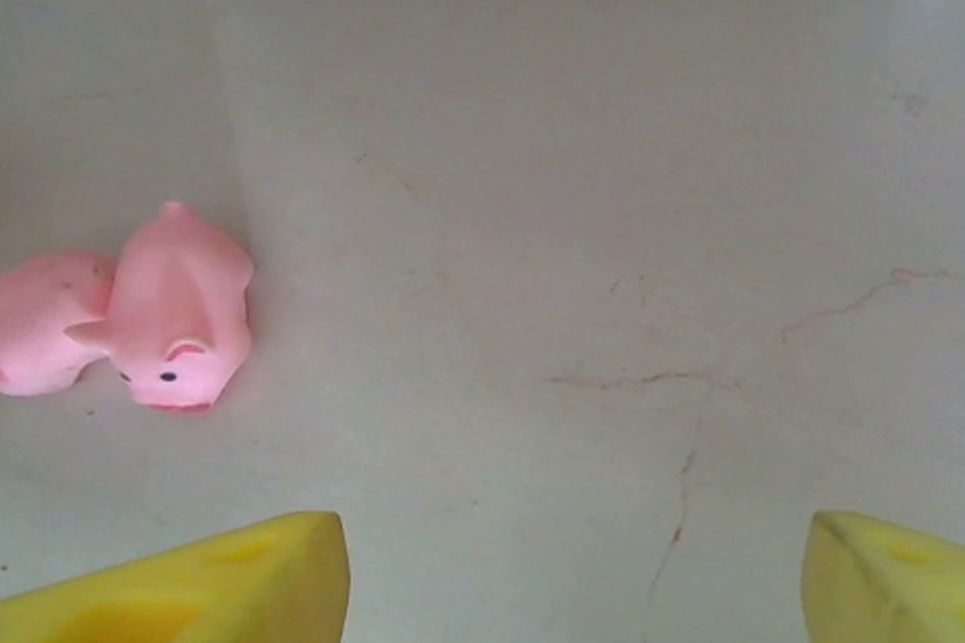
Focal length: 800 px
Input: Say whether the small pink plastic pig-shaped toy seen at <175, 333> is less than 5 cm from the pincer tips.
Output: nope
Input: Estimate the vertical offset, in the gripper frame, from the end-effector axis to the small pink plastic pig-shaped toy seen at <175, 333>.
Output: down by 2.2 cm
